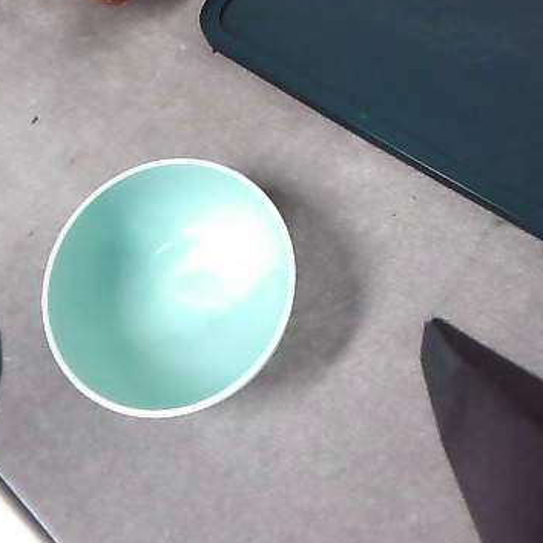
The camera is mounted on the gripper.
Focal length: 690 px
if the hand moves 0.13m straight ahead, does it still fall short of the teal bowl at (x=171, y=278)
Yes

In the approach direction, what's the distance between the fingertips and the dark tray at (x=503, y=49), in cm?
26.9cm

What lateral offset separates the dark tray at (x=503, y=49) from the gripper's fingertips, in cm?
Right by 15.7cm

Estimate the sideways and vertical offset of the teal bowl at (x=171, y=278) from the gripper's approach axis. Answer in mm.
Left by 22mm and down by 113mm

